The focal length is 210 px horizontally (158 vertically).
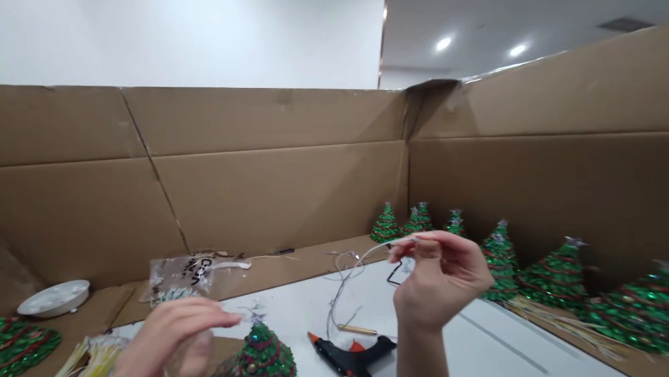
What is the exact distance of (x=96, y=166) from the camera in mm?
385

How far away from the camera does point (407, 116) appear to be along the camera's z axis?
0.724 meters

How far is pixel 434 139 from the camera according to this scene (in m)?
0.694

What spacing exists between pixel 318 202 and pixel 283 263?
0.942 feet

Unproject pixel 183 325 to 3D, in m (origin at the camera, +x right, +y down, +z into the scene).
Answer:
(-0.100, 0.122, 0.113)

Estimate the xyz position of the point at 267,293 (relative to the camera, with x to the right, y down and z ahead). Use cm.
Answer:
(-16.9, 35.5, 47.7)

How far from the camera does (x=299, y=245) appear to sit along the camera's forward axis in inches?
27.55

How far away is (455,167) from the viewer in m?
0.682

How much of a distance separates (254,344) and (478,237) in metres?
0.719

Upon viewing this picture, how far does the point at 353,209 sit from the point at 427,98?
1.614 ft

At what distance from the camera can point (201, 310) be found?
0.128 m

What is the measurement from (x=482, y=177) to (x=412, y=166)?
19.8 centimetres

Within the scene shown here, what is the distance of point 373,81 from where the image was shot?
201.4 cm

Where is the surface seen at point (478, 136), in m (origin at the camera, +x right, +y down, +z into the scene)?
(0.346, -0.164, 0.619)

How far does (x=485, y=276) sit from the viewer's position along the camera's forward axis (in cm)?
18.3

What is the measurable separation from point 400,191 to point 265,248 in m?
0.556

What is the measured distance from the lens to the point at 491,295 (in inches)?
19.74

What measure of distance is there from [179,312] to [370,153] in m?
0.704
